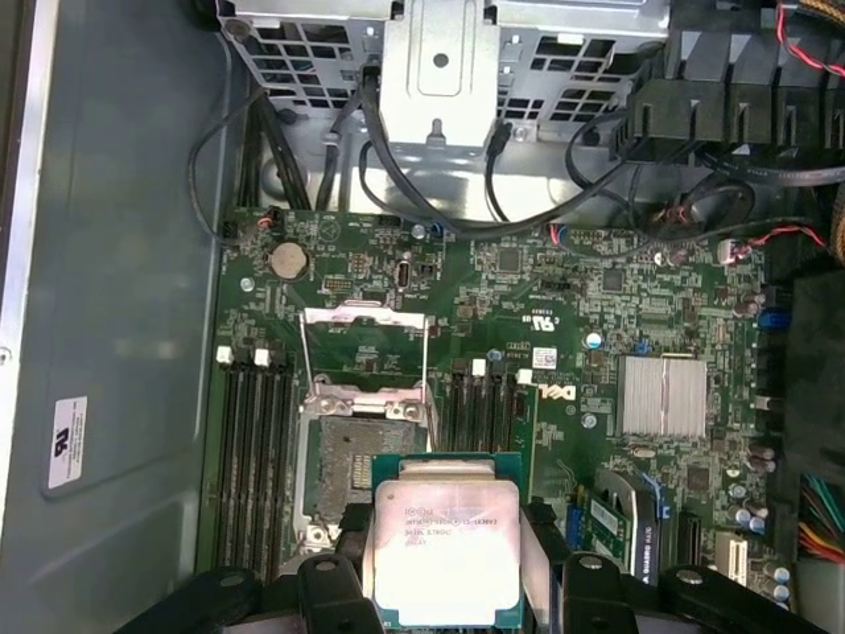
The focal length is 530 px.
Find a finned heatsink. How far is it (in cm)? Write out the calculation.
Pixel: (666, 398)
Edge pixels: (618, 397), (707, 397)
Span in pixels = 707 - 618 = 89 px
Actual span: about 4.7 cm
Distance from the camera = focal length * actual span / span in pixels = 530 * 4.7 / 89 = 28.0 cm
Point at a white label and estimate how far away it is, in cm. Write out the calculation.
Pixel: (66, 443)
Edge pixels: (63, 485), (72, 398)
Span in pixels = sqrt((72 - 63)^2 + (485 - 398)^2) = 87 px
Actual span: about 3.0 cm
Distance from the camera = focal length * actual span / span in pixels = 530 * 3.0 / 87 = 18.3 cm
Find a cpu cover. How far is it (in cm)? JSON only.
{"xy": [386, 316], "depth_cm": 24.8}
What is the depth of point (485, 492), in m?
0.154
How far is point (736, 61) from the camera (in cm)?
21.9
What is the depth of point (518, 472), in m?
0.164
